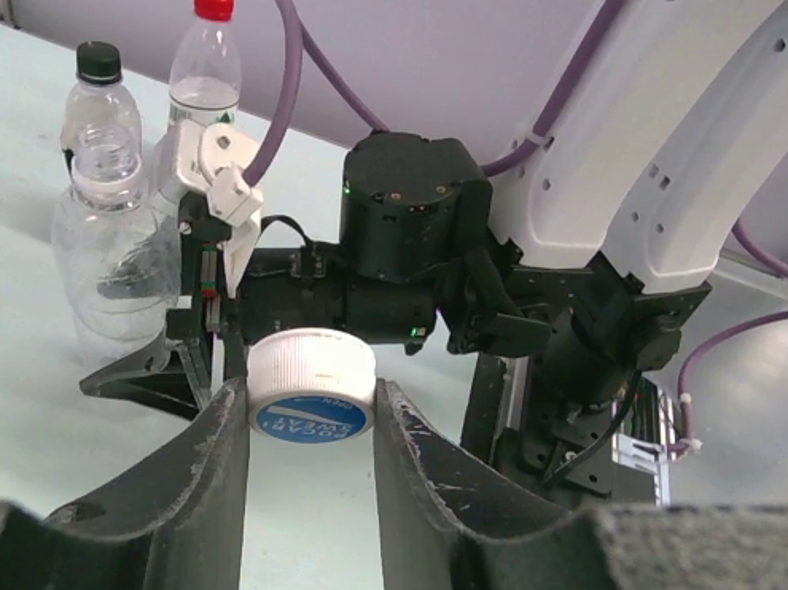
Vertical direction of the round black cap at x=99, y=62 from the white cap at x=311, y=377 in the frame: up
the round black cap at x=99, y=62 is the destination; in depth from the camera, the white cap at x=311, y=377 goes farther
Carrying the white cap at x=311, y=377 to the round black cap at x=99, y=62 means a horizontal move to the left in the frame.
